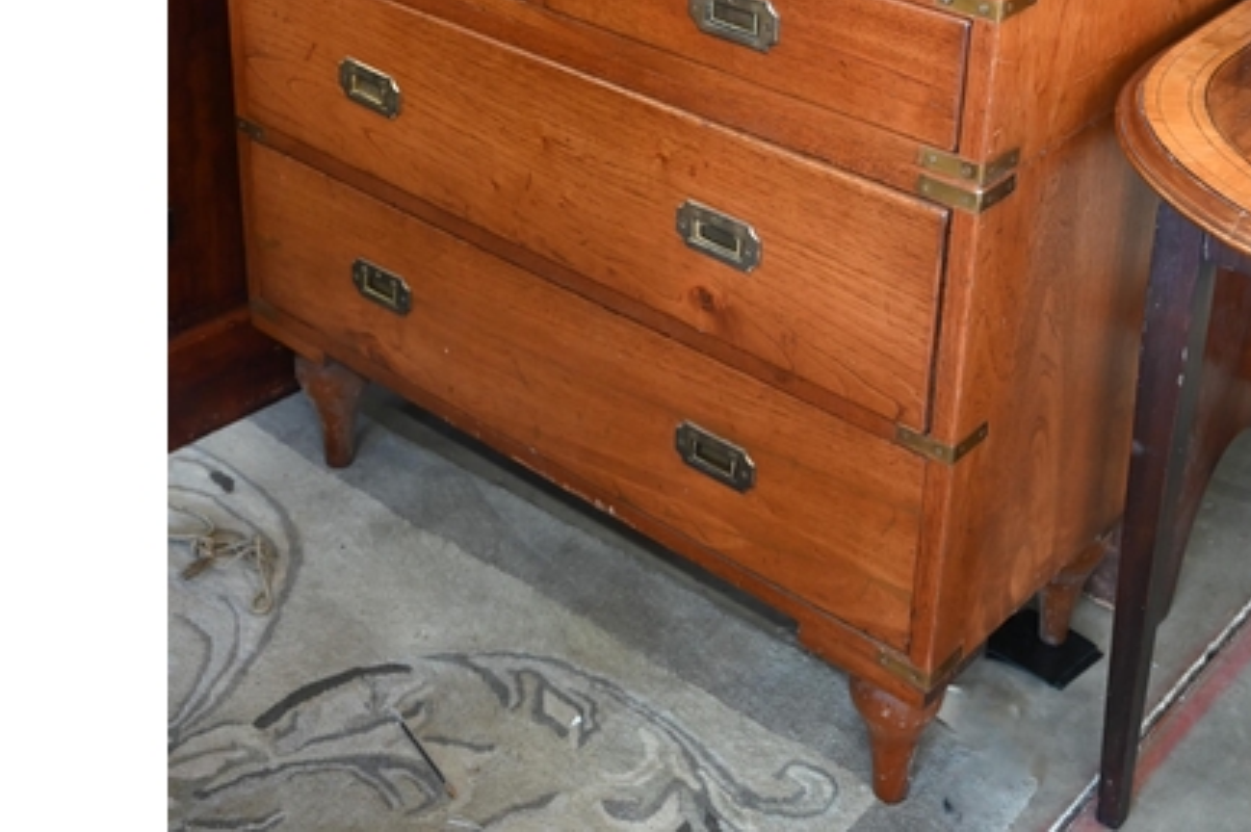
[INFO] depth at the spot at <342, 169>: 2.84 m
[INFO] distance from camera to the wooden side table: 2.26 m
[INFO] the splayed wooden leg at <891, 735> range from camera: 2.51 m
[INFO] the spot at <654, 405> observed depth: 2.59 m
[INFO] viewer distance to the spot at <645, 397>: 2.60 m
